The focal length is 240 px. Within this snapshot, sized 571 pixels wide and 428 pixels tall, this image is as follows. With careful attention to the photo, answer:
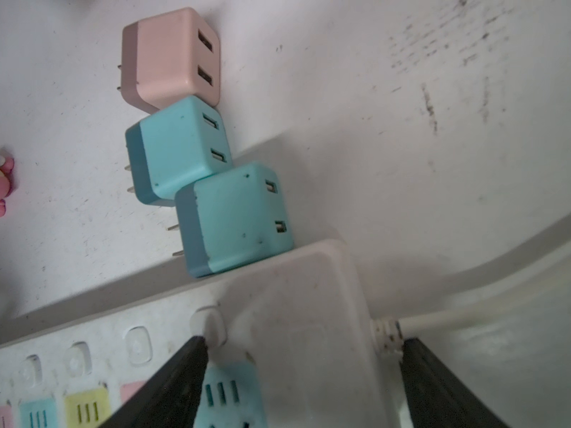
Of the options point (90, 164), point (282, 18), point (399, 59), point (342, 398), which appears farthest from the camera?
point (90, 164)

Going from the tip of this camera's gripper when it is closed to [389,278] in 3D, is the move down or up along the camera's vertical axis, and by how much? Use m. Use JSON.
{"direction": "up", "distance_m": 0.022}

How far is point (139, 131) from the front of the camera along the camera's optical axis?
0.127 m

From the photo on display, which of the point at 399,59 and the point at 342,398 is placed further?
the point at 399,59

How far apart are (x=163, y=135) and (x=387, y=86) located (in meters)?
0.109

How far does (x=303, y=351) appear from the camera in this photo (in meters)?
0.085

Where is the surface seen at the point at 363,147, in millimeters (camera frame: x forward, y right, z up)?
(109, 37, 29)

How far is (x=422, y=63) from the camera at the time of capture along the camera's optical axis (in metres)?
0.101

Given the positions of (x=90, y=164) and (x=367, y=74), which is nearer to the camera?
(x=367, y=74)

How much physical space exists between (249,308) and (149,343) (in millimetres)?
56

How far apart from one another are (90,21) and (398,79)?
0.228 metres

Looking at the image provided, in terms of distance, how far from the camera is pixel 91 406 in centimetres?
12.8

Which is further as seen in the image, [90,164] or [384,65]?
[90,164]

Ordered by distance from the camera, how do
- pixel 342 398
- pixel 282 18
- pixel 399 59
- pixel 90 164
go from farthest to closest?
pixel 90 164
pixel 282 18
pixel 399 59
pixel 342 398

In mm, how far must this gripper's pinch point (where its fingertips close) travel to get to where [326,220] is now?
52

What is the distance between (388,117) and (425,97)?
17 millimetres

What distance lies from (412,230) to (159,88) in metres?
0.137

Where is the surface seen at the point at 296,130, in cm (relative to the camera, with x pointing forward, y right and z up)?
(12.2, 0.6, 4.0)

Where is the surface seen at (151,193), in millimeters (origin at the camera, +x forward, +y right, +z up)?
(125, -66, 10)

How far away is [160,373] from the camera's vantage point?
7.7cm

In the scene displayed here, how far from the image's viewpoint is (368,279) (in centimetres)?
10.7

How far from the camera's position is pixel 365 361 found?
3.06 inches

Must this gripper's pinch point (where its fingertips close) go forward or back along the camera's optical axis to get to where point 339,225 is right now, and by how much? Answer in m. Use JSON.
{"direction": "forward", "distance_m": 0.018}

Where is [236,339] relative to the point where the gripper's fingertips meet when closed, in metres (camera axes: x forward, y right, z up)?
(0.001, -0.025, 0.003)

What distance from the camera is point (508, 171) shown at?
8.8 cm

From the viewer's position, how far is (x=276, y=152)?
0.125 meters

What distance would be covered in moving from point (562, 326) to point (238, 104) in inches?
6.61
